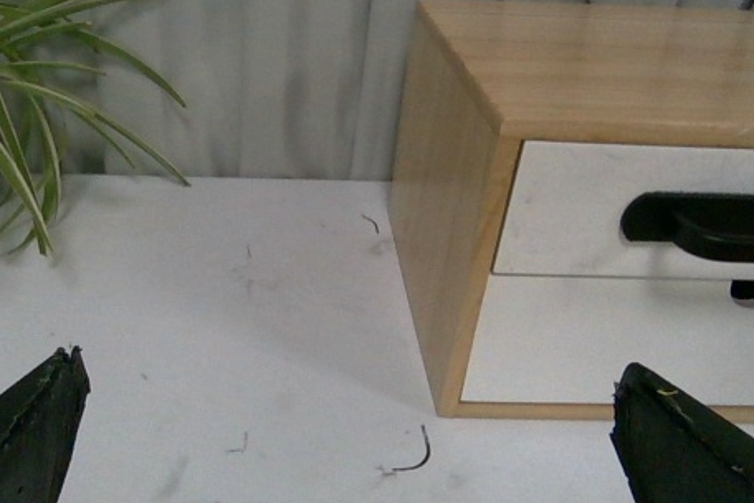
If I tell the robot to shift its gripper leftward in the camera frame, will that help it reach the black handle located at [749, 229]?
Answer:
No.
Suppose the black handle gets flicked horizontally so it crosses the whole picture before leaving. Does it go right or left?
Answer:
Left.
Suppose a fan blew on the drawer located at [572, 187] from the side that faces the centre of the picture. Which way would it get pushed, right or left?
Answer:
Right.
